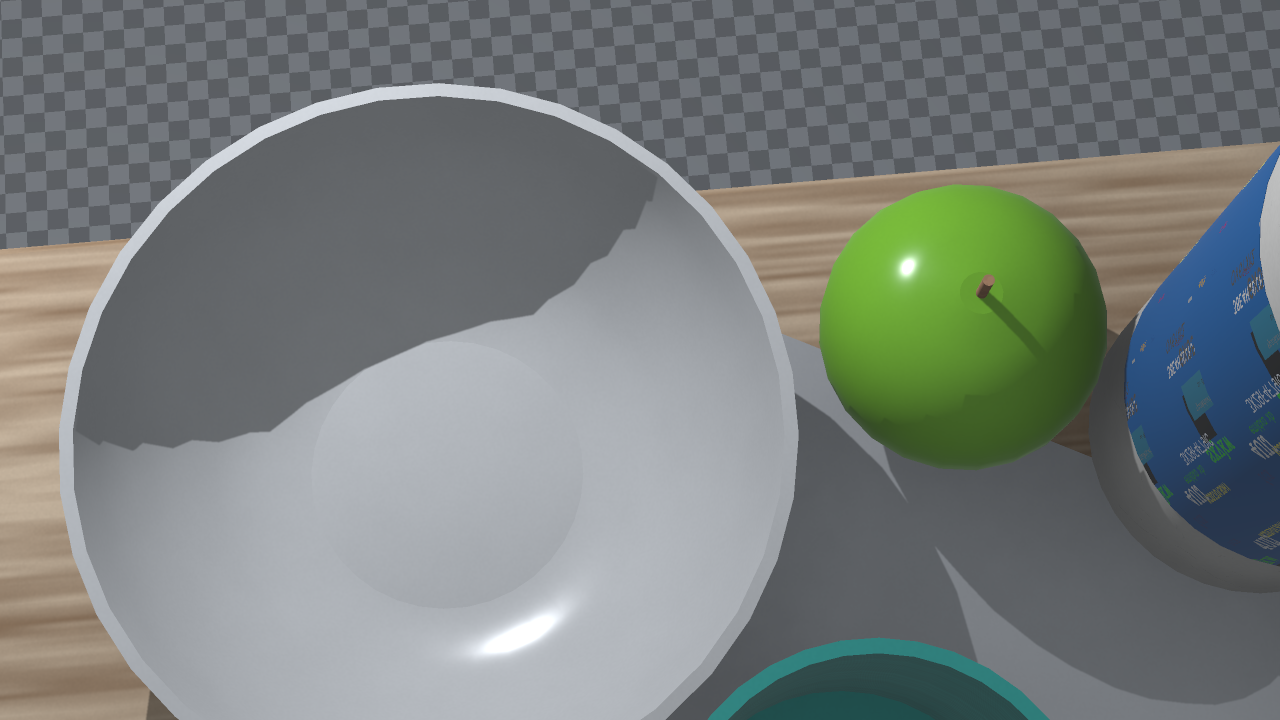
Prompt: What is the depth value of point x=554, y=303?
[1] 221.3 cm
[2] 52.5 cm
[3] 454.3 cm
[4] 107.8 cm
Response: 2

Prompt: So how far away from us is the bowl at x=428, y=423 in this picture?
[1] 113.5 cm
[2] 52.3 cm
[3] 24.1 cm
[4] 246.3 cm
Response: 2

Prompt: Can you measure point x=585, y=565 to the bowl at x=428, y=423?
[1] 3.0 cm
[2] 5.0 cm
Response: 2

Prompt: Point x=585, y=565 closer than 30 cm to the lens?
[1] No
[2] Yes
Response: 1

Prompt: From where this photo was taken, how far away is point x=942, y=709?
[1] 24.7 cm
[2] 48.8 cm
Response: 2

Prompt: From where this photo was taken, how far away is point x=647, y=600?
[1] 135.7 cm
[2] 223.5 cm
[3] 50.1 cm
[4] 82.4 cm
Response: 3

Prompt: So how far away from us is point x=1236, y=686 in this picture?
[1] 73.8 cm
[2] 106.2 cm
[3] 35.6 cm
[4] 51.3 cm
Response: 4

